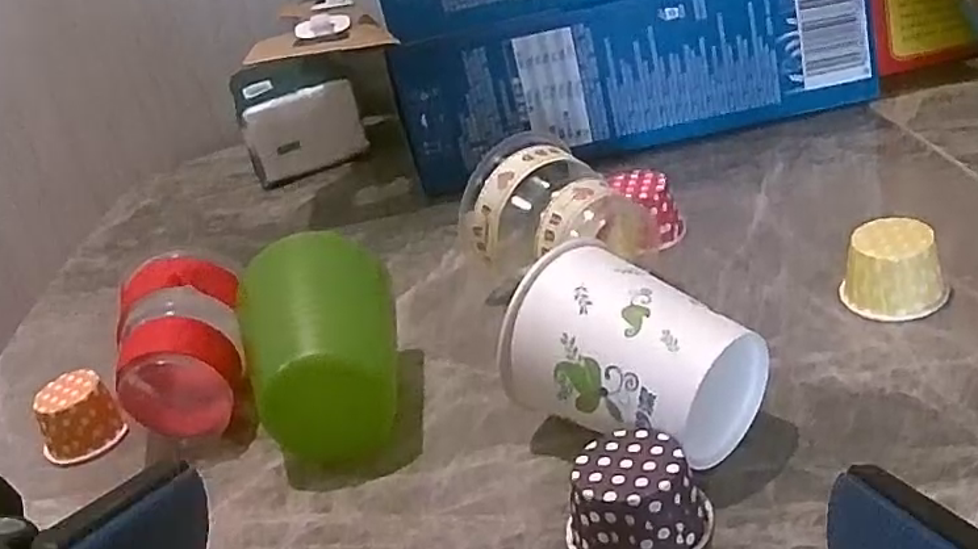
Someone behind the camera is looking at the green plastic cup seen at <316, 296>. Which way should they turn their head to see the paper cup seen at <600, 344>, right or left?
right
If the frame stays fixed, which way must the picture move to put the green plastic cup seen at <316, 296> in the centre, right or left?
right
